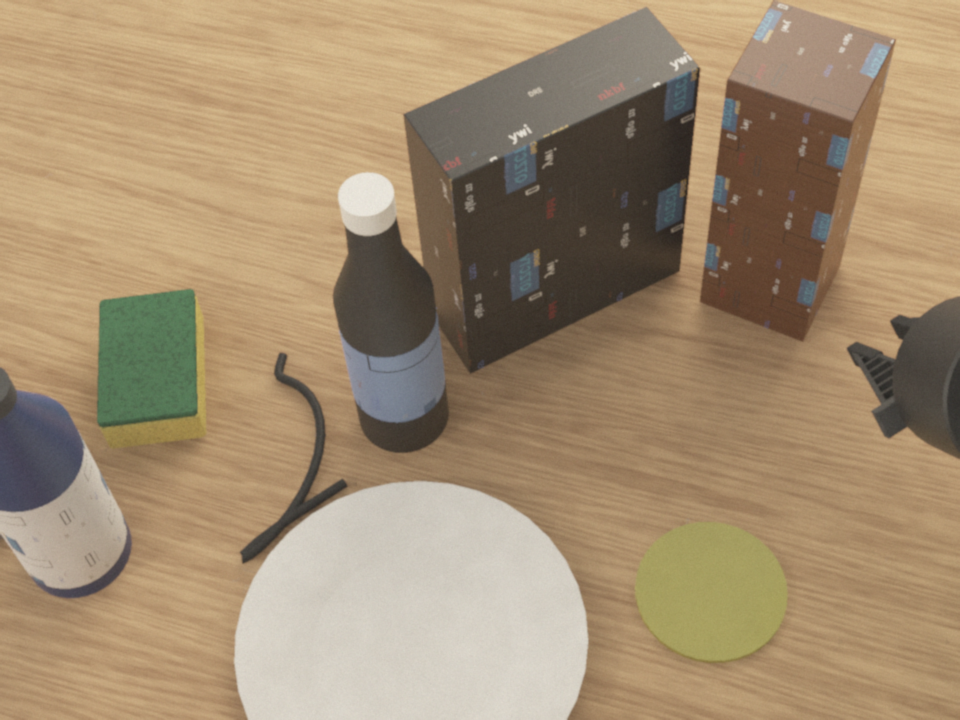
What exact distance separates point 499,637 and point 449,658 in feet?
0.107

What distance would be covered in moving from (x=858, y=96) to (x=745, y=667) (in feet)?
1.114

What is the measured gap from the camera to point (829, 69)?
2.897 ft

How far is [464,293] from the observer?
968 millimetres

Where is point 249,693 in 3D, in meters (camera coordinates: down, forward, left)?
(0.196, 0.915, 0.136)

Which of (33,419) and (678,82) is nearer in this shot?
(33,419)

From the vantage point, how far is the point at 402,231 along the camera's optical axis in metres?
1.115

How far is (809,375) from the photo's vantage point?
1.033 m

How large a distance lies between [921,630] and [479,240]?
0.354 meters

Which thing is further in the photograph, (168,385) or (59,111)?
(59,111)

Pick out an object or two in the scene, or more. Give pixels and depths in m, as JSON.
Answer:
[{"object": "sponge", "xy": [151, 369], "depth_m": 1.020}, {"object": "coaster", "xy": [711, 592], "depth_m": 0.948}]

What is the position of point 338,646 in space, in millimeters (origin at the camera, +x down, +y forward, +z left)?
(173, 940, 86)

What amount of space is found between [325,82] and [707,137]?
29.5 cm

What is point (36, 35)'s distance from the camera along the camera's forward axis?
123.9cm

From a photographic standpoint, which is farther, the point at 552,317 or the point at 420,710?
the point at 552,317

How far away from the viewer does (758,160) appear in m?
0.924

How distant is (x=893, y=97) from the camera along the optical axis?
1.161m

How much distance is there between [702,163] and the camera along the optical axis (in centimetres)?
113.6
